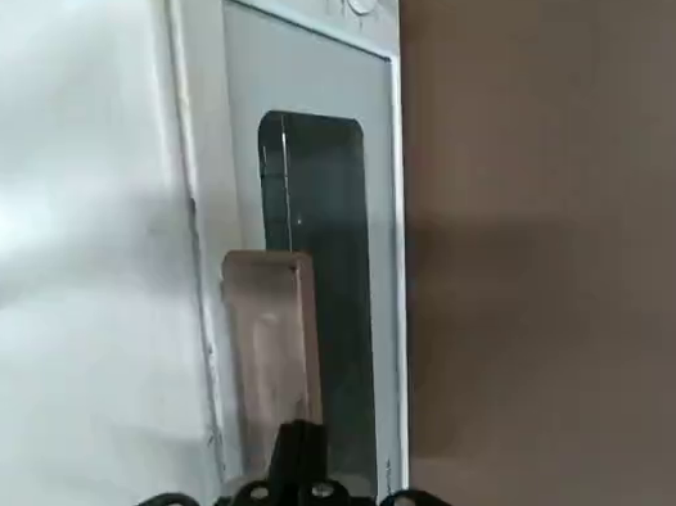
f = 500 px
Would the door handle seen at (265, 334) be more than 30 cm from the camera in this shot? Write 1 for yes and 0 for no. 0
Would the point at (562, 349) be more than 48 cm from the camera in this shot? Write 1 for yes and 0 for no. 0
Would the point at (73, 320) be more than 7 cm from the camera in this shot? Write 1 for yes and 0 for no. 1
